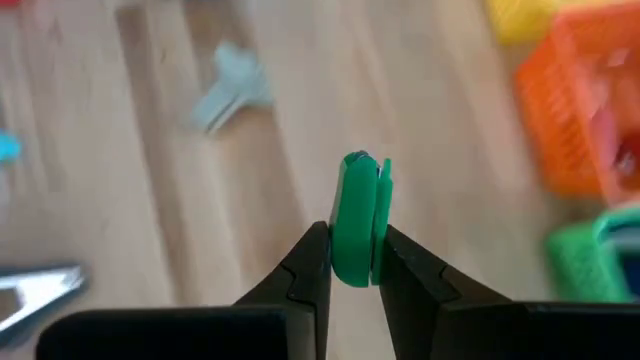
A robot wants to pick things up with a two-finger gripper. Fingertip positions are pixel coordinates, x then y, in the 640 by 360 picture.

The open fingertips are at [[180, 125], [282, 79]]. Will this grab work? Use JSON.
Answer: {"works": true}

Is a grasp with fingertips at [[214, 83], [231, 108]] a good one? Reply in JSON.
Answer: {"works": false, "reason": "finger_hits_object"}

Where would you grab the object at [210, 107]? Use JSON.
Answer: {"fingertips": [[212, 56], [254, 125]]}

